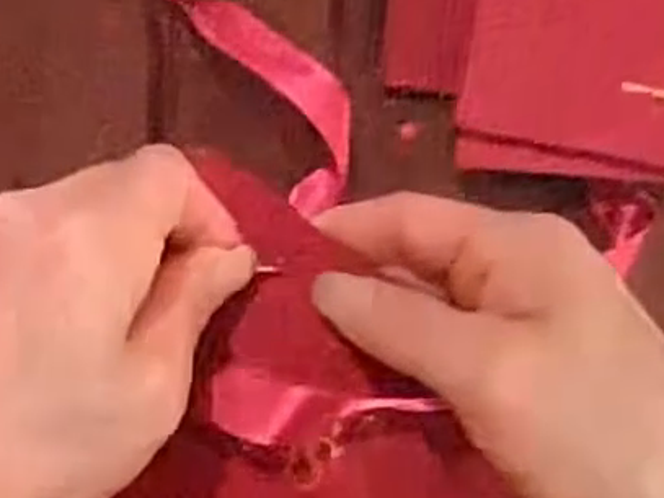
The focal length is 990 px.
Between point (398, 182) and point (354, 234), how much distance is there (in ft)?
0.214

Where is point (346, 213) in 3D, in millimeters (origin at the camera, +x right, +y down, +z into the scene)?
(3, -9, 267)

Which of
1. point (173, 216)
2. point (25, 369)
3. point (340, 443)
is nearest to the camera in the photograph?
point (25, 369)

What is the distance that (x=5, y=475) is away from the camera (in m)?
0.198

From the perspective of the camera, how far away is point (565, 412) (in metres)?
0.229

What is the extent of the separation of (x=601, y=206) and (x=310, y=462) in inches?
4.97

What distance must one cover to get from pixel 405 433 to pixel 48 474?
0.119m

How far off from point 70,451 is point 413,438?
0.117 metres

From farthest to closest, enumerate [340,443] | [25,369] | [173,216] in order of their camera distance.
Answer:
[340,443] > [173,216] > [25,369]

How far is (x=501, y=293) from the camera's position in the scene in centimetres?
24.1

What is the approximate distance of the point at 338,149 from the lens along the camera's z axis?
0.948 feet

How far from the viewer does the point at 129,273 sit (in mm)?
217

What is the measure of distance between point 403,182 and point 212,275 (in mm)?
95

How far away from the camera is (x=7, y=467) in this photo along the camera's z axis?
19.8 cm

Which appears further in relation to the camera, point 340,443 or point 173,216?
point 340,443

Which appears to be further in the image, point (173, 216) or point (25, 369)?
point (173, 216)

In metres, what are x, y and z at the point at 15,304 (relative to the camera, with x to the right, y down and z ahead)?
(-0.067, 0.012, 0.203)

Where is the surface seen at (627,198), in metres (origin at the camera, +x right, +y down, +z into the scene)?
(0.091, -0.015, 0.330)

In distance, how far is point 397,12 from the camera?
32.5 centimetres

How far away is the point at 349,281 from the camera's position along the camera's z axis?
0.261m

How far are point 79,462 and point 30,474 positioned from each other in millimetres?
11

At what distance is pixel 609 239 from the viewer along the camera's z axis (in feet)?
1.088
